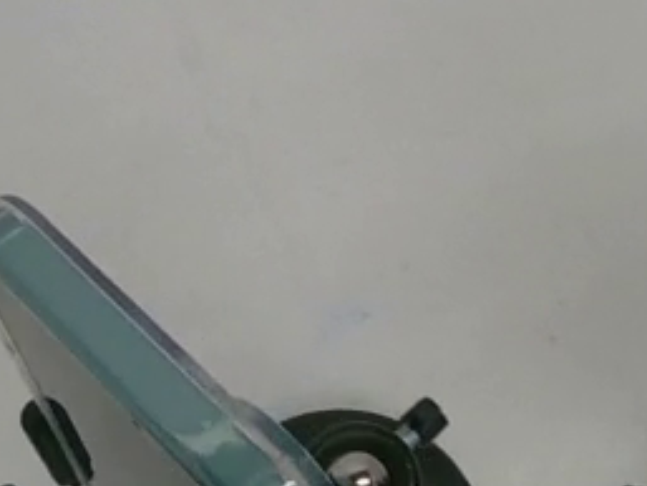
- If you measured straight from the surface at [492, 285] to the surface at [363, 109] with a ruler, what would you get? Tell me briefly.
- Around 3.8 inches.
- depth of the surface at [492, 285]
Tell me briefly.
- 16.3 inches, roughly.
- Now find how far the surface at [625, 169] is from the surface at [11, 290]. Tell me briefly.
- 13.9 inches or so.
- which one is more distant the surface at [11, 290] or the surface at [260, 404]
Answer in a sentence.
- The farther one is the surface at [260, 404].
- the depth at the surface at [625, 310]? Tell me briefly.
- Close to 16.2 inches.
- Estimate depth: the surface at [618, 167]. Answer in a sentence.
- The camera is 17.2 inches from the surface at [618, 167].
- Find the distance between the surface at [625, 310] and the surface at [618, 167]. Tell me briefly.
- Estimated: 2.6 inches.
- Estimate the distance between the camera and the surface at [363, 109]. Tell me briefly.
- Roughly 17.6 inches.
